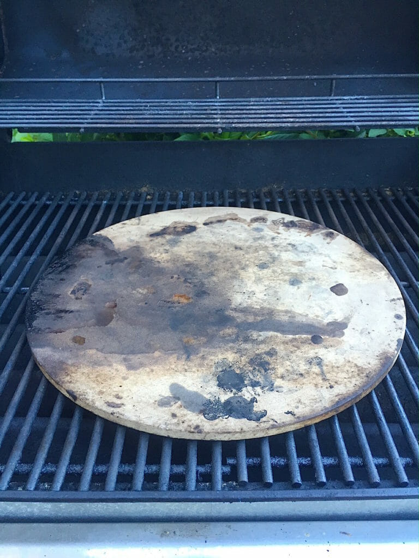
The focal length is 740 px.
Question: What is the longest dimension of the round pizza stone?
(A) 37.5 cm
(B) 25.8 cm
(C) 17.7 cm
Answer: A

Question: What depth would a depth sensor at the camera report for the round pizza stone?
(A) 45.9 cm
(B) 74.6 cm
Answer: B

